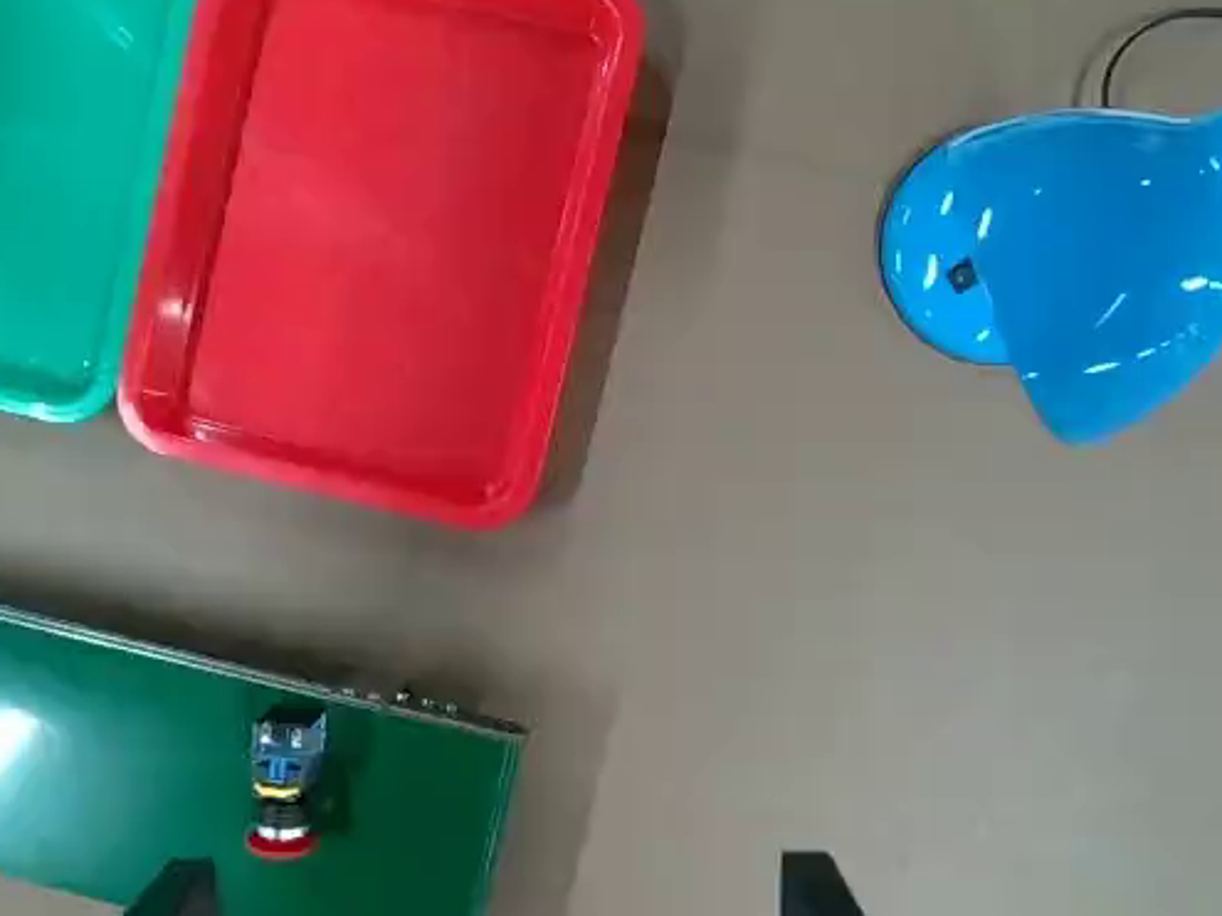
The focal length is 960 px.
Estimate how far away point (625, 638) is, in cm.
59.9
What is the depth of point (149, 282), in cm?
57.2
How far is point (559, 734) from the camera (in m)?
0.605
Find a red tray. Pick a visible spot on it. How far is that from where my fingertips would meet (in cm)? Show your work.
Where the fingertips would meet: pixel (509, 860), depth ≈ 15.6 cm
Red tray: pixel (406, 102), depth ≈ 58.4 cm
Forward = object depth - fingertip depth = 58.4 - 15.6 = 42.8 cm
Right of the fingertips ≈ -8.7 cm
Down from the fingertips ≈ -31.4 cm
Distance = √(forward² + right² + down²) = √(42.8² + (-8.7)² + (-31.4)²) = 53.8 cm
